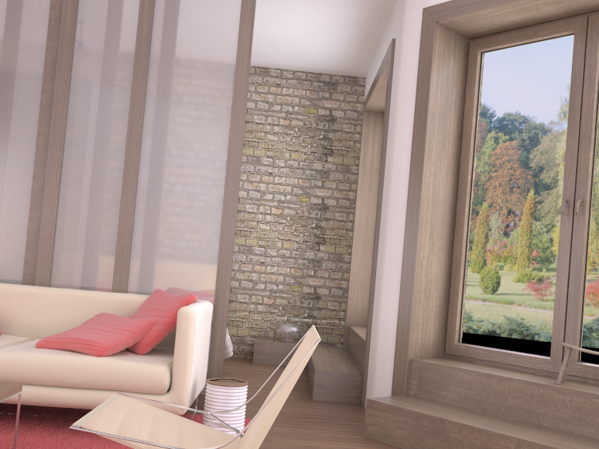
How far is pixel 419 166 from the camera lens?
4628 mm

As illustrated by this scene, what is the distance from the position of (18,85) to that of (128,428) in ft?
10.5

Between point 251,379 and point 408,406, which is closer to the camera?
point 408,406

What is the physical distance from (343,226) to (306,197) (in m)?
0.52

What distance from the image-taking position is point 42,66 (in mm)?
4970

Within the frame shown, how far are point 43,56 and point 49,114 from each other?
0.41 meters

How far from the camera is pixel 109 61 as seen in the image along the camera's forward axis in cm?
493

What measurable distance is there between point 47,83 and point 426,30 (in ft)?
8.73

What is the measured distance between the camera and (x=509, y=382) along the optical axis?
13.0ft

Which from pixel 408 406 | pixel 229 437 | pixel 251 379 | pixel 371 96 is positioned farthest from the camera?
pixel 371 96

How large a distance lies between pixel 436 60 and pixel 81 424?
11.0 feet

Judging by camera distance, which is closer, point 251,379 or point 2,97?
point 2,97

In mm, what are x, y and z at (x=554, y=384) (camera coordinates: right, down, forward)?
(1451, 909, 3809)

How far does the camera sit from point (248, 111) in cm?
774

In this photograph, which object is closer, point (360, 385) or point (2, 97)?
point (2, 97)

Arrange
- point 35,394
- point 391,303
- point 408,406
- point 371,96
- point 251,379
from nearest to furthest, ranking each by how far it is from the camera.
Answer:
point 35,394
point 408,406
point 391,303
point 251,379
point 371,96

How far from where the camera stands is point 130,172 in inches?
190

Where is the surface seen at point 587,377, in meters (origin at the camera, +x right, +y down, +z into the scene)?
(1.70, 0.90, 3.95)

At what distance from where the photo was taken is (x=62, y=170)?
488cm

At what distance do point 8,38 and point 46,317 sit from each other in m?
2.00

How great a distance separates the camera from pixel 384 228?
5.05 m

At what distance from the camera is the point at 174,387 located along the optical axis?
12.2 ft

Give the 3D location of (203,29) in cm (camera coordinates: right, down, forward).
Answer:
(-67, -136, 491)
